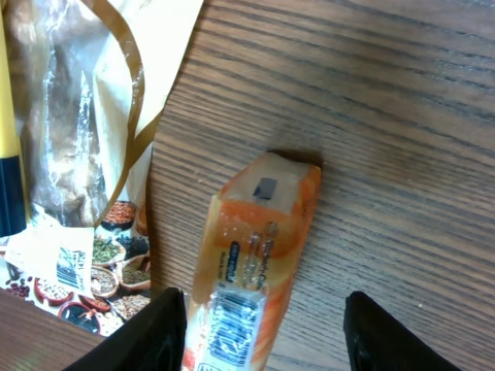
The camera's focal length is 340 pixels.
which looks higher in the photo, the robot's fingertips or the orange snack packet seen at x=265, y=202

the orange snack packet seen at x=265, y=202

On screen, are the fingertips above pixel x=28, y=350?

yes

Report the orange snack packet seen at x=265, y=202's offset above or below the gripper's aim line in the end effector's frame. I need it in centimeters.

2.9 cm up

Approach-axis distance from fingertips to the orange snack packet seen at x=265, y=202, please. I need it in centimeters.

0.8 cm

